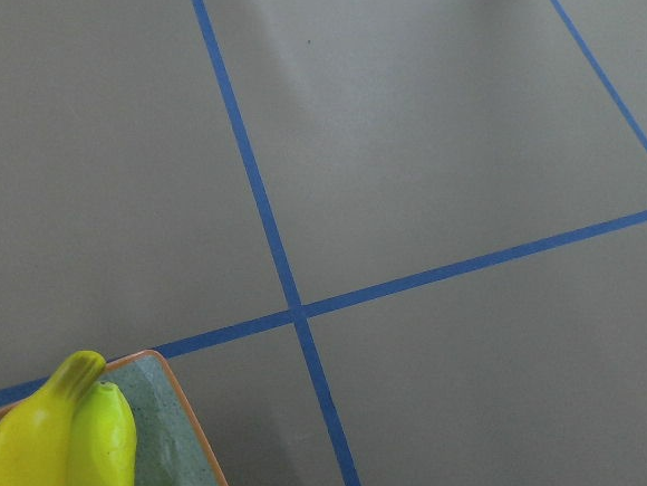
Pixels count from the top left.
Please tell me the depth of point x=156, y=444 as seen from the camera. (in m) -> roughly 0.286 metres
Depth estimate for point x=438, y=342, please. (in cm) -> roughly 39.9 centimetres
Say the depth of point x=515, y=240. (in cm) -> roughly 44.9 centimetres
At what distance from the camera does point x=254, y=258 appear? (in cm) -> roughly 39.7 centimetres
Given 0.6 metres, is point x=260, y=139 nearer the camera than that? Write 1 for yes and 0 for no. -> 1
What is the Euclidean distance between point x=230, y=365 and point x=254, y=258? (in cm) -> roughly 8.2 centimetres
